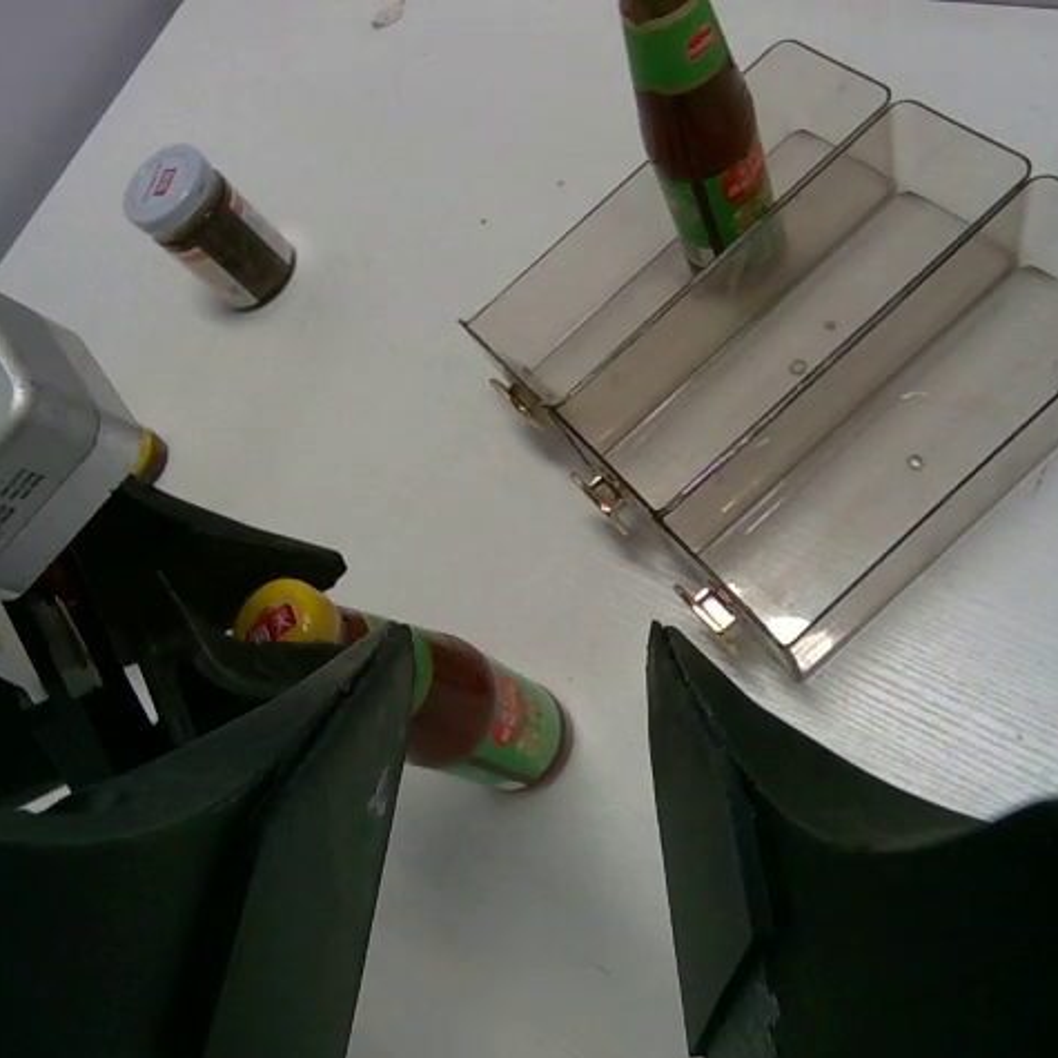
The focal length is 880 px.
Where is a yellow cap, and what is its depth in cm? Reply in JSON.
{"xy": [286, 611], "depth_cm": 26.1}
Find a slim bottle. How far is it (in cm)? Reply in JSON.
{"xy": [691, 94], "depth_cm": 36.6}
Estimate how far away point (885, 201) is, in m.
0.461
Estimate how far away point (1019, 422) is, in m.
0.397
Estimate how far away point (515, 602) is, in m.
0.456
